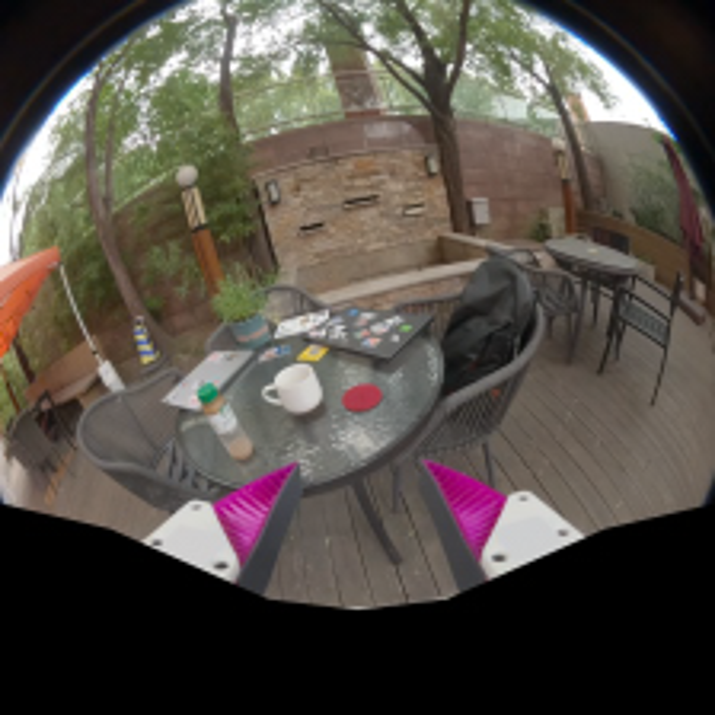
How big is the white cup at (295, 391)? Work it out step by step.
True size ≈ 10.0 cm
Edges: (283, 404), (315, 372)
Size in pixels = √((315 − 283)² + (404 − 372)²) = 45 px
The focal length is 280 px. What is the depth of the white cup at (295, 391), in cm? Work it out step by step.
Distance from the camera = focal length × true size ÷ size in pixels = 280 × 10.0 ÷ 45 = 62.2 cm
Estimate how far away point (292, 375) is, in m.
0.639
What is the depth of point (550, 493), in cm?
86.8
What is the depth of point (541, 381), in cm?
146.2
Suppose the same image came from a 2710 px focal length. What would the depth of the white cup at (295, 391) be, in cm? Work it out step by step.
Distance from the camera = focal length × true size ÷ size in pixels = 2710 × 10.0 ÷ 45 = 602.2 cm
